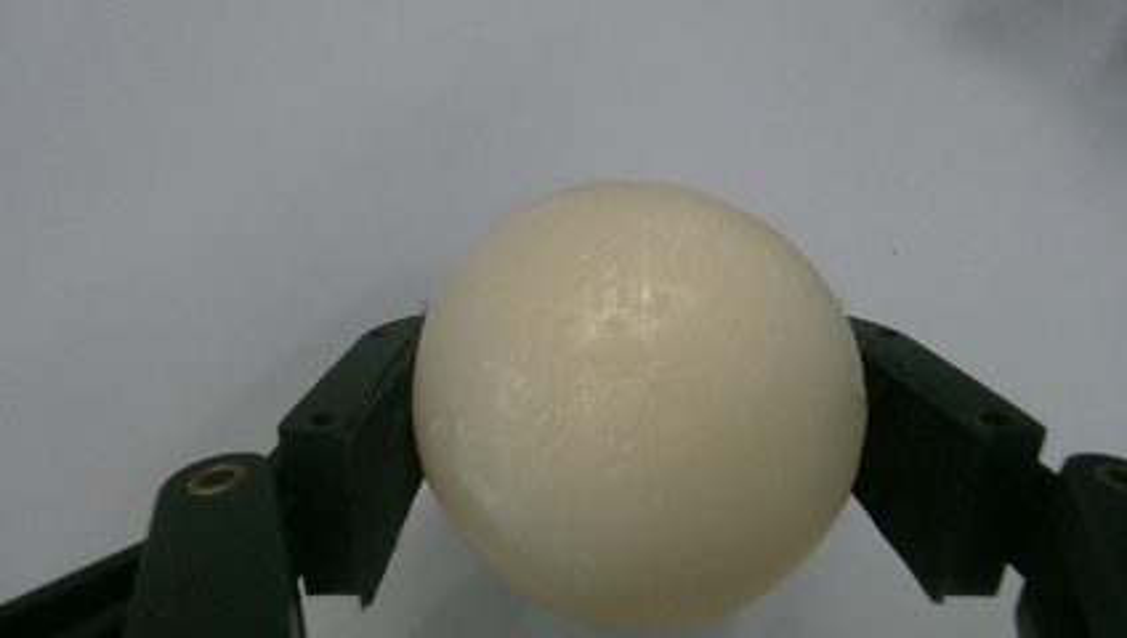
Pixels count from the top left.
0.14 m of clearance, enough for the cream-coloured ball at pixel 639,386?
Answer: yes
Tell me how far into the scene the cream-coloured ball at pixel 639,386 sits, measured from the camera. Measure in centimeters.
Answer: approximately 6.9 cm
